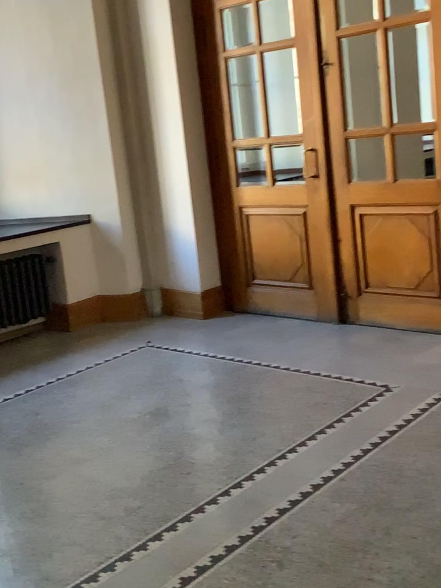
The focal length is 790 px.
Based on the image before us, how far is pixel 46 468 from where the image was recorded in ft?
12.9

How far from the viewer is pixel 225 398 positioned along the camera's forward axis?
15.2 ft

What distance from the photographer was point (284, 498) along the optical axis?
339 cm

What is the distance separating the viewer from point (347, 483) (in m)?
3.45

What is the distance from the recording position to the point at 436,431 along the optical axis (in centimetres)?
385

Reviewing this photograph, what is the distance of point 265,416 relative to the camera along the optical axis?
429cm

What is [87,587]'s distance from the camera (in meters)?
2.90

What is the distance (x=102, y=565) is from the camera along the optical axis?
303cm

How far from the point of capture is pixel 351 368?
16.0ft

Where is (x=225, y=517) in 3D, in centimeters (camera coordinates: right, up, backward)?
(2, -90, -328)
